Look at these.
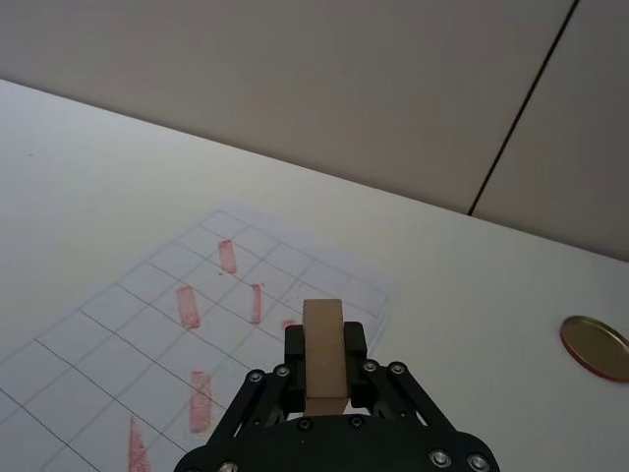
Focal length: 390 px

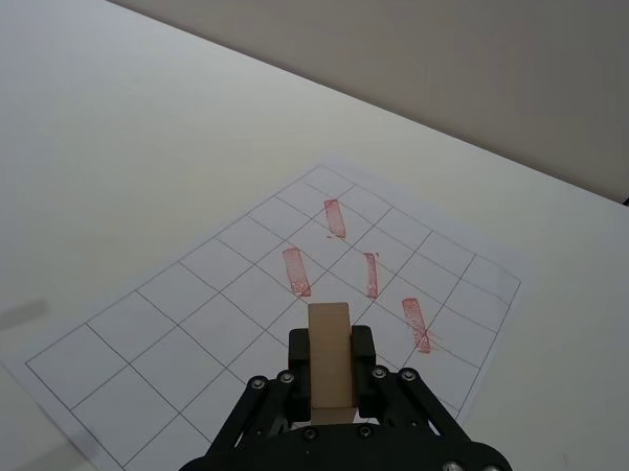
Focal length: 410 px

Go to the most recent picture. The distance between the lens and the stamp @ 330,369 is 0.156 metres.
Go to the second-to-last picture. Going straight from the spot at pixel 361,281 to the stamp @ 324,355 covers 0.224 metres.
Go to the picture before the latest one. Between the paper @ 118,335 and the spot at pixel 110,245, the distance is 0.099 metres.
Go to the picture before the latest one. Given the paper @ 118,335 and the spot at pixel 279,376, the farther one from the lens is the paper @ 118,335.
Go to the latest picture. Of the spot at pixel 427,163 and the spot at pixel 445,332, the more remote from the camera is the spot at pixel 427,163.
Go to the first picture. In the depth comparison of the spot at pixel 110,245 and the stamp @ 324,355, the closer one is the stamp @ 324,355.
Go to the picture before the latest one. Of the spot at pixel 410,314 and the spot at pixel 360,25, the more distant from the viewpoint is the spot at pixel 360,25.
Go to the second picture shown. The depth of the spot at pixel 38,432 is 0.219 metres.
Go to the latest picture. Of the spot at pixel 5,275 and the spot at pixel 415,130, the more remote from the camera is the spot at pixel 415,130.
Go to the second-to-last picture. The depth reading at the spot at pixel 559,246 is 0.481 metres.
